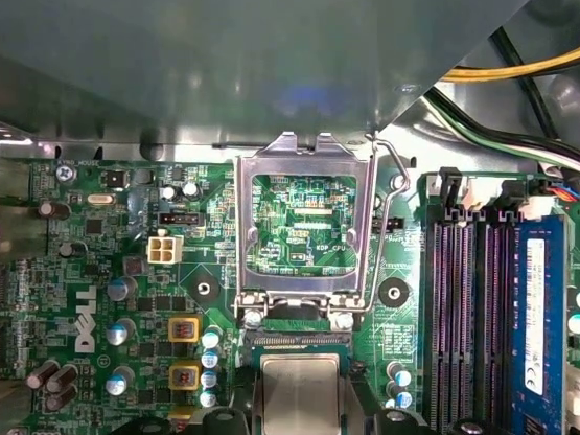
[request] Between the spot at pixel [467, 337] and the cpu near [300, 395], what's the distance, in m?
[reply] About 0.069 metres, straight-line.
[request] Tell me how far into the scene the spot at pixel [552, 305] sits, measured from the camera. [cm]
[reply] Approximately 13.9 centimetres.
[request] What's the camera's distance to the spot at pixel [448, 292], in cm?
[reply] The spot at pixel [448, 292] sits about 16.3 centimetres away.
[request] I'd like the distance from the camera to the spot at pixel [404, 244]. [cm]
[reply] I'd say 16.7 centimetres.
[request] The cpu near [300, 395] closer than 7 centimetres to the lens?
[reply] no
